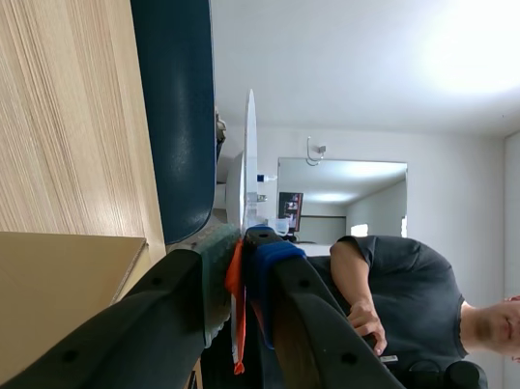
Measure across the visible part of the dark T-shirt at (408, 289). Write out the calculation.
Actual size ≈ 35.3 cm
Edges: (389, 237), (437, 363)
Size in pixels = √((437 - 389)² + (363 - 237)²) = 135 px
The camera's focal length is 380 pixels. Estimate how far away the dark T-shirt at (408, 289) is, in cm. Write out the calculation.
Distance = focal length · actual size / size in pixels = 380 · 35.3 / 135 = 99.4 cm
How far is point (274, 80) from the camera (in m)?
1.91
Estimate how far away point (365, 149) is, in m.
2.50
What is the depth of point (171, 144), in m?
0.55
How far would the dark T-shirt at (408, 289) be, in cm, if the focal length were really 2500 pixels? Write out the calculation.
Distance = focal length · actual size / size in pixels = 2500 · 35.3 / 135 = 653.7 cm
